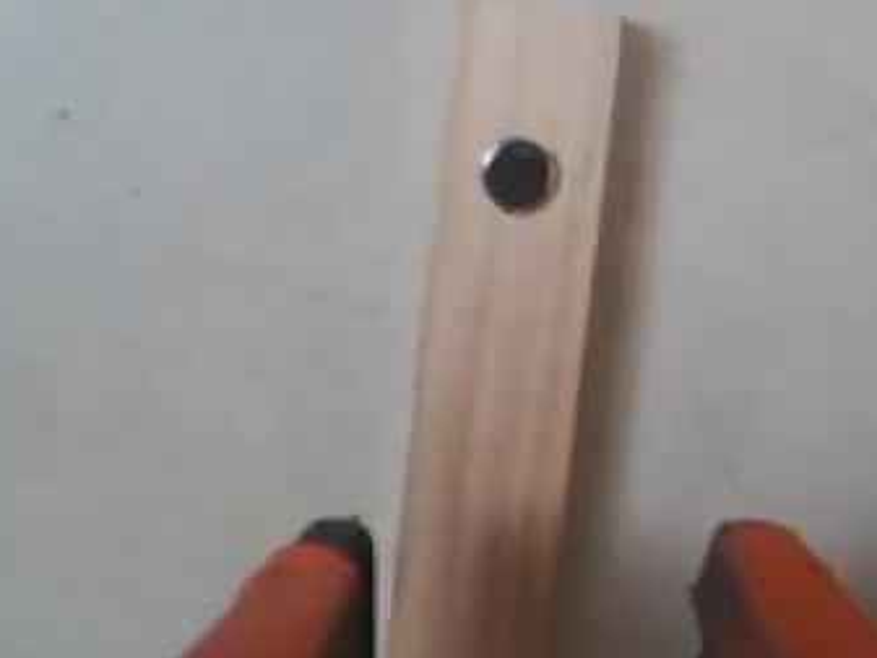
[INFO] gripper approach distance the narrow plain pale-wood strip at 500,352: 0.02 metres
